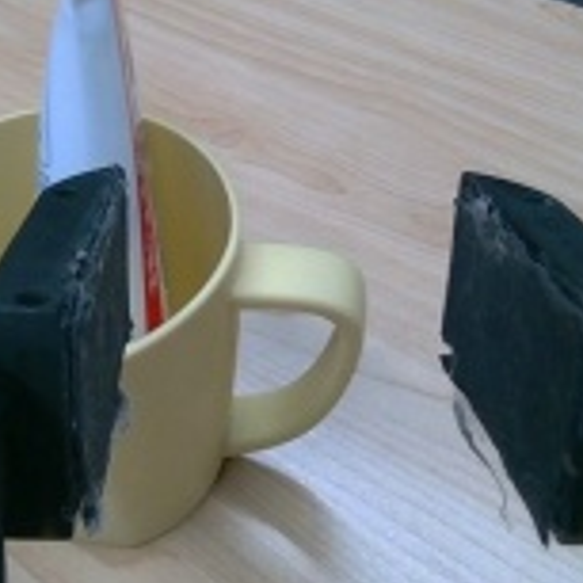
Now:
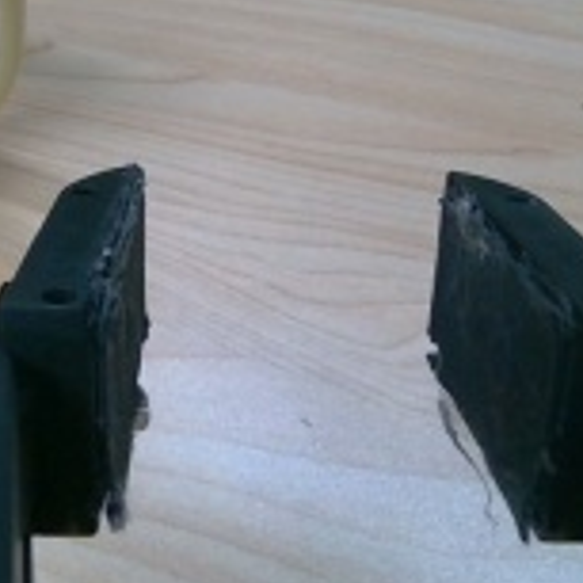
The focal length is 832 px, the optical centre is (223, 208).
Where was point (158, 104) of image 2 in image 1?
[430, 428]
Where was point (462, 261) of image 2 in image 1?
on the gripper
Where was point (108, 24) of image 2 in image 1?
[370, 295]
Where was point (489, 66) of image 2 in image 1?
out of view
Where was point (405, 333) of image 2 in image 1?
out of view
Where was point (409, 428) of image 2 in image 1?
out of view
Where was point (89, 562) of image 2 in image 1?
out of view
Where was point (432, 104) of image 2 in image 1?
out of view
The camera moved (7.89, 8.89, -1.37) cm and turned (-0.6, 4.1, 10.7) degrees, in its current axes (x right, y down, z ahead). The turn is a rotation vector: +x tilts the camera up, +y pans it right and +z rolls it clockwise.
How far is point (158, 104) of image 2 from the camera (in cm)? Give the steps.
Match in image 1: (430, 428)
Lens distortion: small
Without the rotation = (430, 428) rotated by (0.6, -4.1, -10.7) degrees = (403, 379)
Parallax in y = 379 - 104 = 275 px
Pixels from centre = 379 - 208 = 171 px
Depth = (focal length * move down - pixels from centre * move ahead) / parallax = (832 * 8.89 - 171 * (-1.37)) / 275 = (7396.48 - (-234.27)) / 275 = 7630.75 / 275 = 27.7 cm
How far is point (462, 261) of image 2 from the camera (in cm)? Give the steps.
Match in image 1: it moves with the camera, so can't triangulate
Depth by eye ≈ 9.8 cm
